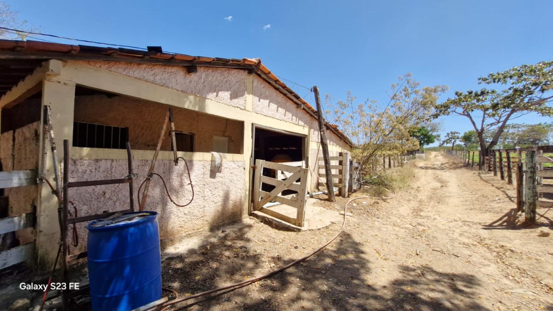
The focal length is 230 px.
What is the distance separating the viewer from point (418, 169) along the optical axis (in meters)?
21.0

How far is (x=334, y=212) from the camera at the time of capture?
636 centimetres

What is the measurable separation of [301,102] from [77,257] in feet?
21.3

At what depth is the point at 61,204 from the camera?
8.63 ft

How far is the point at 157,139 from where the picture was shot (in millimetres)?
5855

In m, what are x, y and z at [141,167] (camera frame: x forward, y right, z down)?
(3.71, -2.17, 0.19)

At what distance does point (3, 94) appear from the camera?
4.41 meters

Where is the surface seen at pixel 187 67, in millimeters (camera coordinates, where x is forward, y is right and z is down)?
(4449, -1713, -1687)

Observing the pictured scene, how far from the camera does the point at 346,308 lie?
8.61ft

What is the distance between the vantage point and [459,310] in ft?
8.59

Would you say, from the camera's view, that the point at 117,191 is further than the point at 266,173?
No

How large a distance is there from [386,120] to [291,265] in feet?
30.5

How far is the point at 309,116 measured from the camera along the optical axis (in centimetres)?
828

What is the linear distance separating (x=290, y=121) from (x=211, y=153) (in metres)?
3.21

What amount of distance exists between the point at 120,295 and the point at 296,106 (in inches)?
254

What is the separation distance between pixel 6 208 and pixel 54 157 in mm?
2510

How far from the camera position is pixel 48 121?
2.71 metres

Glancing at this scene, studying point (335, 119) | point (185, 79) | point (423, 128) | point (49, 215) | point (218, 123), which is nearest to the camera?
point (49, 215)

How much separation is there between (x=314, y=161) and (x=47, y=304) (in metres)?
7.43

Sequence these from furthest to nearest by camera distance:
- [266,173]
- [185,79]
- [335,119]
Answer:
[335,119], [266,173], [185,79]

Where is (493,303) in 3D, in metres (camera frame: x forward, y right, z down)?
(2.77, 2.60, 1.77)

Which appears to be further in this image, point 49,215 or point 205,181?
point 205,181

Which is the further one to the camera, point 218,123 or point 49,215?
point 218,123
